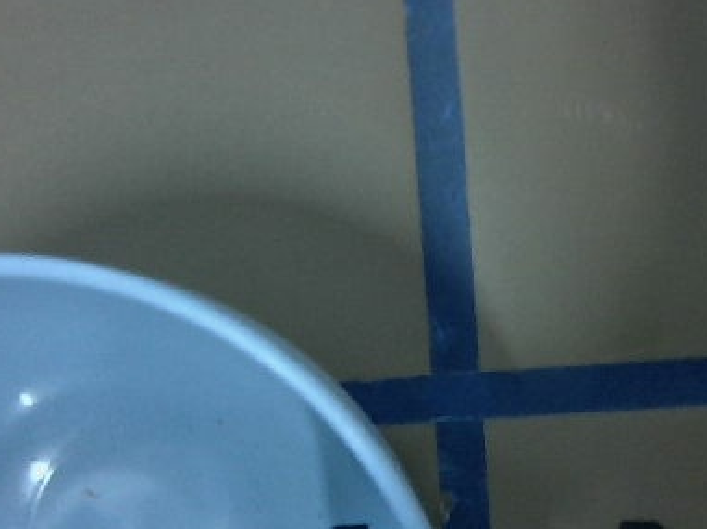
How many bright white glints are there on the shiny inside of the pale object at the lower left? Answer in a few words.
Two bright glints

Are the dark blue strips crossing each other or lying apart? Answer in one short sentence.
The dark blue strips are crossing each other.

Find the depth of the blue bowl @ (69, 502). Give it in centimetres. Answer in JSON.
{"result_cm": 18.5}

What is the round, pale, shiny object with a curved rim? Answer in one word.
Bowl

